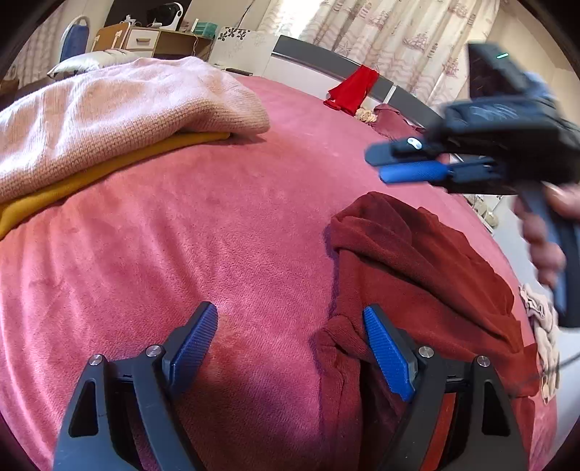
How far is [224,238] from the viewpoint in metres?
0.136

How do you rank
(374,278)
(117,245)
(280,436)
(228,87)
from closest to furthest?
(280,436) < (117,245) < (374,278) < (228,87)

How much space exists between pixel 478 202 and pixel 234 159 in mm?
1904

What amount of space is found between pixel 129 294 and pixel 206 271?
0.045 metres

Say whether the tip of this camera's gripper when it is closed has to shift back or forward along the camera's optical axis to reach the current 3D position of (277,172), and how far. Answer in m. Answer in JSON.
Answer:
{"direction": "forward", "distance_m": 0.083}

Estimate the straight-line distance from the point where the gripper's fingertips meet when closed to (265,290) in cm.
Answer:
1.7

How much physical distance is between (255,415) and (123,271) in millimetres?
97

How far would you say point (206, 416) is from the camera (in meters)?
0.069

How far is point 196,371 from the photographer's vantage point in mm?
75

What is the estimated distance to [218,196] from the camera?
158 millimetres

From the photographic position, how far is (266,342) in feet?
0.340

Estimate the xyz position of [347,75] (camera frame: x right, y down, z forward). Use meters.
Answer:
(0.430, -1.235, 1.252)

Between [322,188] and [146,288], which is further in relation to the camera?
[322,188]

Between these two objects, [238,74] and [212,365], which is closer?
[212,365]

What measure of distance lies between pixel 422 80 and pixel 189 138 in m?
1.832

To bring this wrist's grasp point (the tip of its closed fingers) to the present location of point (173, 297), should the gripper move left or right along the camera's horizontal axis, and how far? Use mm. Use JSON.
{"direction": "left", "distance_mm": 58}

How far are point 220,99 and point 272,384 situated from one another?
242 millimetres

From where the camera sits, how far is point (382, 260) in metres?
0.153

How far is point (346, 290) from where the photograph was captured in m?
0.132

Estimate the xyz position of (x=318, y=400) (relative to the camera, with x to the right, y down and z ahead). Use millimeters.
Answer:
(15, 77, 90)

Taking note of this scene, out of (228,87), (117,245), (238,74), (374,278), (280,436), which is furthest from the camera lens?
(238,74)

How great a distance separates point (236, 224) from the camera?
0.483 feet

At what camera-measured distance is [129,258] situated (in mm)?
102

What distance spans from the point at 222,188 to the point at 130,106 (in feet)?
0.415

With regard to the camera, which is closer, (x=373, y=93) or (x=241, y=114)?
(x=241, y=114)

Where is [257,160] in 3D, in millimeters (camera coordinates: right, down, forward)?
(-32, -86, 215)

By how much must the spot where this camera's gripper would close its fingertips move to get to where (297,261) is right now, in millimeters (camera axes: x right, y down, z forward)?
(6, -24, 16)
